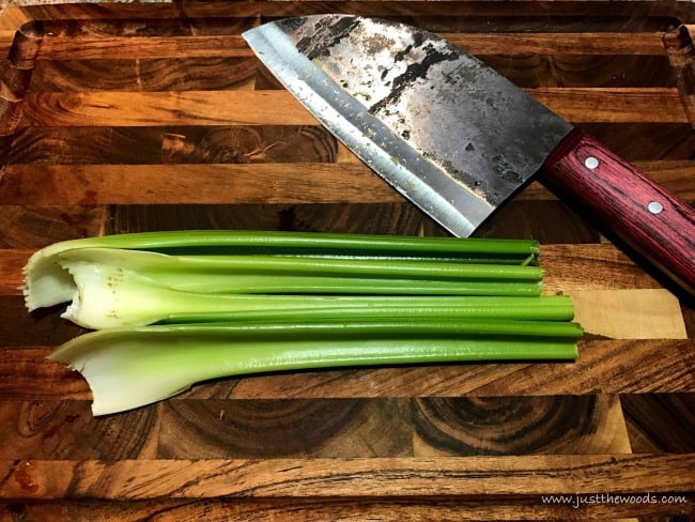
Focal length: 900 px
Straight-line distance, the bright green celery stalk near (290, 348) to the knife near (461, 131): 14.9 cm.
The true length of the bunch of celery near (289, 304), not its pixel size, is 26.4 cm.
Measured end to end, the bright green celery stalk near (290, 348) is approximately 26.0 cm.
